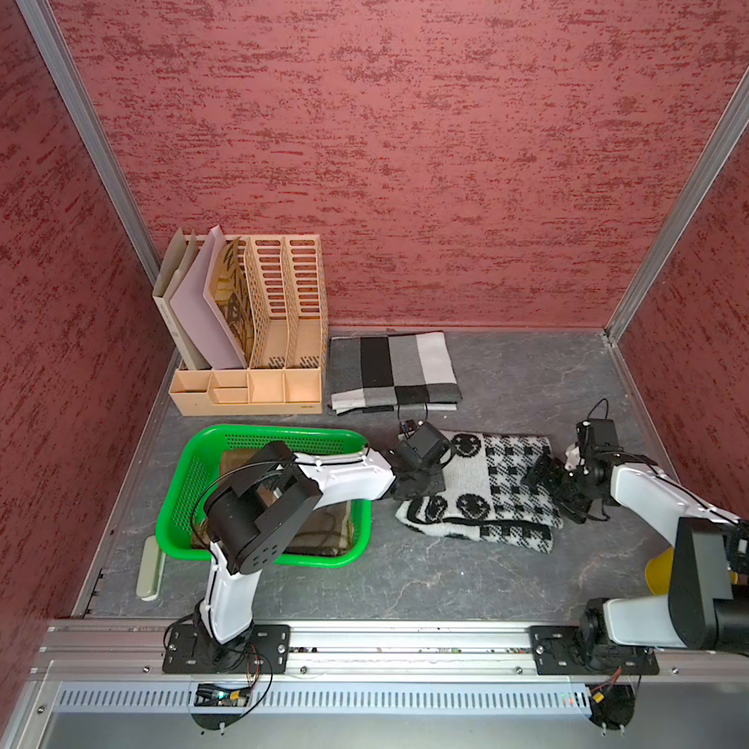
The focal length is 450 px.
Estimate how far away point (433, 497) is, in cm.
87.3
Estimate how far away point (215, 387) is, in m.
1.026
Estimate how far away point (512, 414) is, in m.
1.062
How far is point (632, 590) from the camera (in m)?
0.823
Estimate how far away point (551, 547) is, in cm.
84.6
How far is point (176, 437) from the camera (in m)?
1.027
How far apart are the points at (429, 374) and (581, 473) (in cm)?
46.8
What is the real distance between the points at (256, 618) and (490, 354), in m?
0.797
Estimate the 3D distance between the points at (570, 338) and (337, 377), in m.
0.639
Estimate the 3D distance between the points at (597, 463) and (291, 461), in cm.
46.0
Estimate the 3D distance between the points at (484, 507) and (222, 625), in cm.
49.3
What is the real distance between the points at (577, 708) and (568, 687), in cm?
2.8
